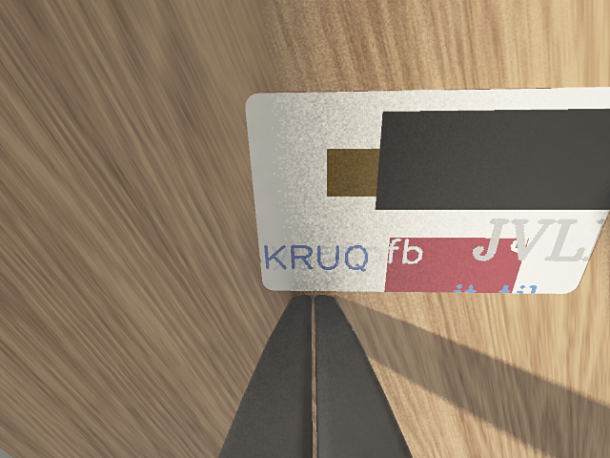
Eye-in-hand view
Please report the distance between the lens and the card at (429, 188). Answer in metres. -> 0.092 m
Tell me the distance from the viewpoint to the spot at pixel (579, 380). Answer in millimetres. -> 123 mm
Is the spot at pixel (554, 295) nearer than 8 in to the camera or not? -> yep
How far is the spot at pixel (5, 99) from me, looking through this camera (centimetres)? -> 8.7 cm
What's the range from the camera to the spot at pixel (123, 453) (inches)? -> 6.2 in
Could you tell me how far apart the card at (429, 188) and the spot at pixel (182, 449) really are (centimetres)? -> 14.0 cm
